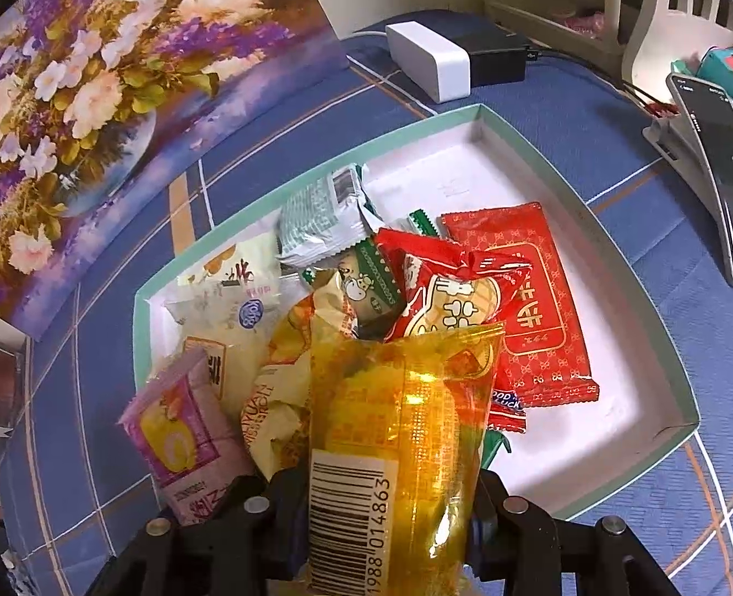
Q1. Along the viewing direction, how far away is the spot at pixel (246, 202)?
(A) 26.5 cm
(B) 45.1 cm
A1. (A) 26.5 cm

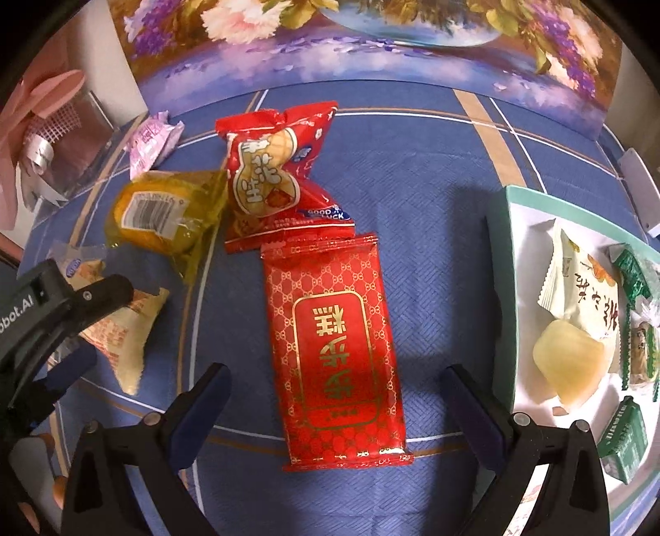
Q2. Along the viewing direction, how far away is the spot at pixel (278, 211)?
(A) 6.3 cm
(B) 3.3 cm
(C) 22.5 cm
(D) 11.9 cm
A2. (D) 11.9 cm

